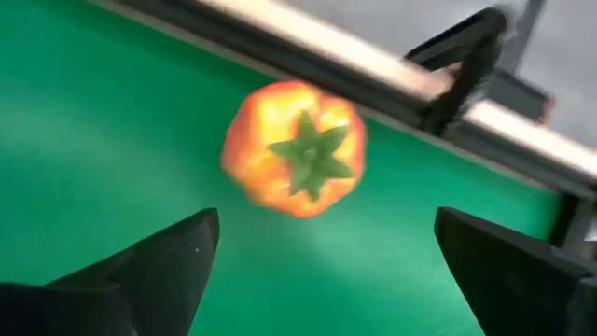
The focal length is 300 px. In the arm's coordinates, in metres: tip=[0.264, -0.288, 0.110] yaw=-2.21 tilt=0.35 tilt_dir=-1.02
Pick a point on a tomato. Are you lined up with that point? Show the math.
Tomato: at (297, 151)
Spot straight below the gripper: (310, 199)
Error right in the picture ≈ -0.008 m
Error up in the picture ≈ 0.026 m
Picture right, in the arm's axes = (cos(yaw), sin(yaw)) = (cos(-2.21), sin(-2.21)) = (-0.597, -0.803)
Picture up, in the arm's axes = (-sin(yaw), cos(yaw)) = (0.803, -0.597)
Move = error right × picture right + error up × picture up = -0.008 × (-0.597, -0.803) + 0.026 × (0.803, -0.597) = (0.026, -0.009) m
Goal = tip + move = (0.264, -0.288) + (0.026, -0.009) = (0.290, -0.297) m
Length of the move = √(0.026² + (-0.009)²) = 0.028 m
Lined up (within 0.02 m)? 0.028 ≥ 0.02, so no
